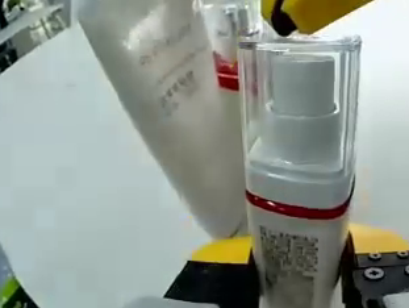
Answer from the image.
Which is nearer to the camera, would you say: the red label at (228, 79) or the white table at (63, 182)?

The red label

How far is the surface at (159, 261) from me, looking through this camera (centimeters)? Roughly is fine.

22 cm

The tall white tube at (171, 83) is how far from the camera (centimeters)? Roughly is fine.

11 cm

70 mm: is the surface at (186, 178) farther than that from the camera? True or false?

True

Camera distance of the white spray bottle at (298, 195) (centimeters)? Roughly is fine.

7 cm

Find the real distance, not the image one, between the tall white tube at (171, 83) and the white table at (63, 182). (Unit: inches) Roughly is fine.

11 in

